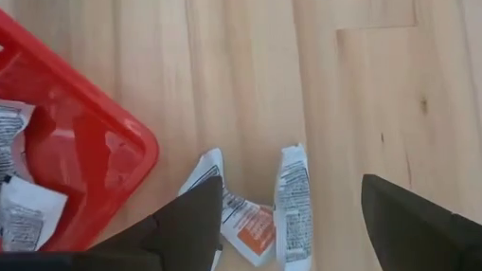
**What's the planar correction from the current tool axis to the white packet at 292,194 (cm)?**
It's 0.2 cm to the right and 2.4 cm down in the gripper's frame.

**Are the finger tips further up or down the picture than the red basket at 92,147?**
The finger tips are further down in the picture.

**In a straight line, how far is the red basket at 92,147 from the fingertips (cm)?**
Distance is 10.5 cm.

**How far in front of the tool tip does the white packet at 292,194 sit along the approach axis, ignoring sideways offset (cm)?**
I'd say 3.5 cm.

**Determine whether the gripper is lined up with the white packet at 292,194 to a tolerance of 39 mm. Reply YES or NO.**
YES

